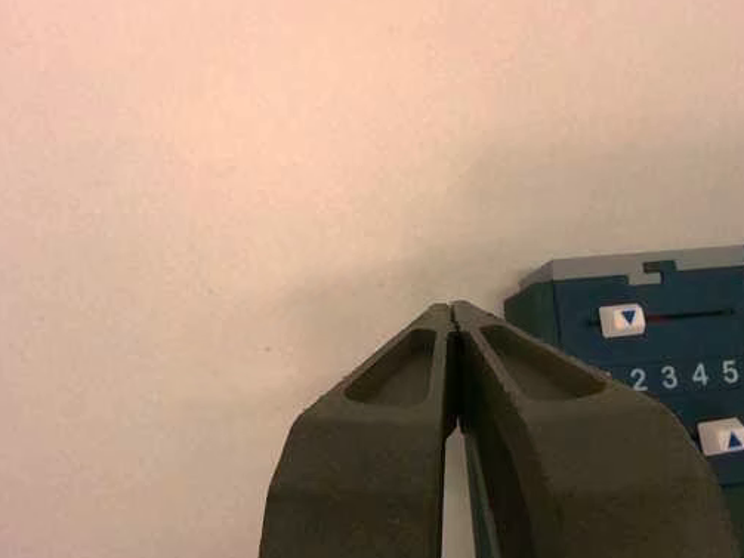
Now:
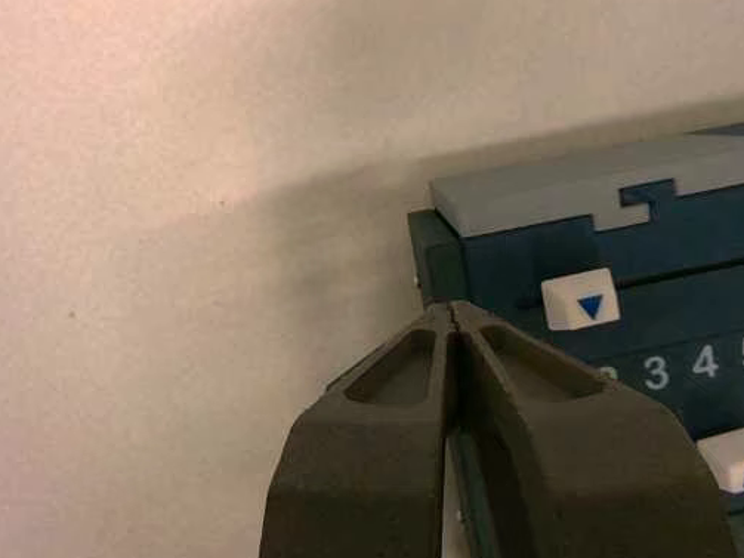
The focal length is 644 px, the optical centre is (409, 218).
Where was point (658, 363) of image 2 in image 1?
[670, 370]
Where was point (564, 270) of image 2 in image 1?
[612, 302]
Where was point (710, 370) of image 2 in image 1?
[703, 380]
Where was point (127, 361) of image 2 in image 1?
[298, 386]
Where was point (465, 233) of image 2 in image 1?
[555, 278]
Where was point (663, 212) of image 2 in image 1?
[669, 278]
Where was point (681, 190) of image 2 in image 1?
[679, 267]
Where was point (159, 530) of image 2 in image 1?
hidden
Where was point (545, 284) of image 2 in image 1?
[601, 308]
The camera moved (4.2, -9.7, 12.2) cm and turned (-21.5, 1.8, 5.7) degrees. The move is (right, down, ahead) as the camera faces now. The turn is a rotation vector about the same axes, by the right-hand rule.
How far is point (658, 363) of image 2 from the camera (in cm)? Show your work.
Same point in image 1: (670, 370)
Lens distortion: small
Without the rotation = (670, 370) rotated by (21.5, -1.8, -5.7) degrees = (646, 100)
Shift in y = 100 - 363 = -263 px
Pixels from centre = 100 - 218 = -118 px
Depth = (focal length × move down - pixels from centre × move ahead) / shift = (644 × (-9.7) - (-118) × 12.2) / (-263) = (-6246.8 - (-1439.6)) / (-263) = -4807.2 / (-263) = 18.3 cm
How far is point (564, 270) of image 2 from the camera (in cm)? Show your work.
Same point in image 1: (612, 302)
Lens distortion: small
Without the rotation = (612, 302) rotated by (21.5, -1.8, -5.7) degrees = (590, 37)
Shift in y = 37 - 270 = -233 px
Pixels from centre = 37 - 218 = -181 px
Depth = (focal length × move down - pixels from centre × move ahead) / shift = (644 × (-9.7) - (-181) × 12.2) / (-233) = (-6246.8 - (-2208.2)) / (-233) = -4038.6 / (-233) = 17.3 cm
